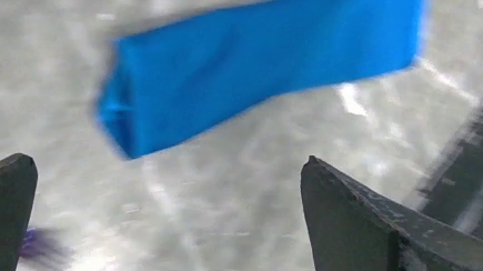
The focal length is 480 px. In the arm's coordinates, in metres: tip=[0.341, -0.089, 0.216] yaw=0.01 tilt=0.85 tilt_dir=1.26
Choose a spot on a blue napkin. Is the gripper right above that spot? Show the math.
Blue napkin: pixel (211, 64)
Spot straight below the gripper: (80, 106)
Gap right in the image ≈ 0.091 m
Gap up in the image ≈ 0.030 m
Image right, in the arm's axes = (cos(yaw), sin(yaw)) = (cos(0.01), sin(0.01)) = (1.000, 0.010)
Image up, in the arm's axes = (-sin(yaw), cos(yaw)) = (-0.010, 1.000)
Move = gap right * image right + gap up * image up = 0.091 * (1.000, 0.010) + 0.030 * (-0.010, 1.000) = (0.091, 0.031) m
New position = tip + move = (0.341, -0.089) + (0.091, 0.031) = (0.432, -0.058) m
Distance to move = sqrt(0.091^2 + 0.031^2) = 0.096 m
Lined up (within 0.02 m)? 0.096 >= 0.02, so no
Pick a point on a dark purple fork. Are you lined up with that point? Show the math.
Dark purple fork: pixel (43, 253)
Spot straight below the gripper: (80, 106)
Gap right in the image ≈ -0.028 m
Gap up in the image ≈ -0.109 m
Image right, in the arm's axes = (cos(yaw), sin(yaw)) = (cos(0.01), sin(0.01)) = (1.000, 0.010)
Image up, in the arm's axes = (-sin(yaw), cos(yaw)) = (-0.010, 1.000)
Move = gap right * image right + gap up * image up = -0.028 * (1.000, 0.010) + (-0.109) * (-0.010, 1.000) = (-0.027, -0.109) m
New position = tip + move = (0.341, -0.089) + (-0.027, -0.109) = (0.314, -0.198) m
Distance to move = sqrt((-0.027)^2 + (-0.109)^2) = 0.112 m
Lined up (within 0.02 m)? 0.112 >= 0.02, so no
